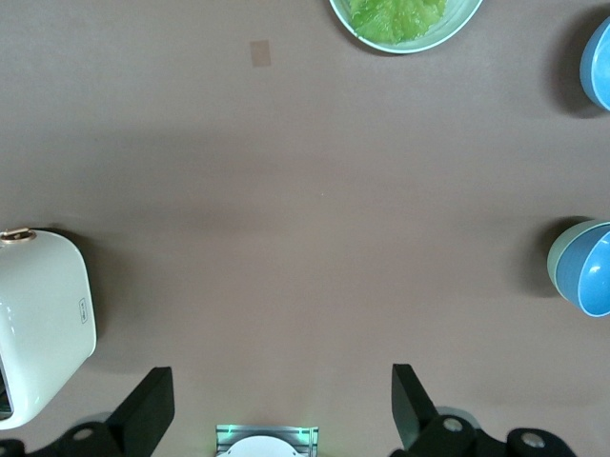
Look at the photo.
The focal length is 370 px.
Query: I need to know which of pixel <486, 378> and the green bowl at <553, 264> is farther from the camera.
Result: Pixel <486, 378>.
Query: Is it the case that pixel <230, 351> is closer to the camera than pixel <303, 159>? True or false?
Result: False.
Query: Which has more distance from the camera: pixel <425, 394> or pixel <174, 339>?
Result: Pixel <174, 339>.
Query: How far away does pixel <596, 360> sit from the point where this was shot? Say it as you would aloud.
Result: Sixty-four centimetres.
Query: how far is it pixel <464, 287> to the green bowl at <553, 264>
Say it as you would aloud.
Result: Thirteen centimetres.
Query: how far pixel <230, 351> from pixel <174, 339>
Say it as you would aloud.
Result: Nine centimetres.
